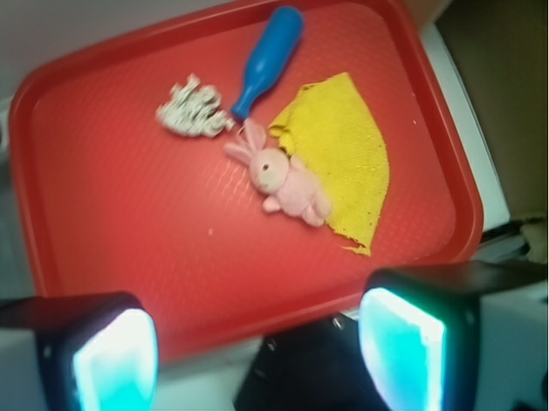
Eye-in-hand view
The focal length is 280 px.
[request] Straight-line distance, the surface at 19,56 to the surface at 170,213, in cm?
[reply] 21.2
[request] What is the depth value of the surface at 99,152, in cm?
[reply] 26.5
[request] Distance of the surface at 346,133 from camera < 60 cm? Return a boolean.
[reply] True
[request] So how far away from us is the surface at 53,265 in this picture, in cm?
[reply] 25.8
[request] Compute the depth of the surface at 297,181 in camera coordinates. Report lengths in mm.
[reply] 235
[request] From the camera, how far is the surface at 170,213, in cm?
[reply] 26.1
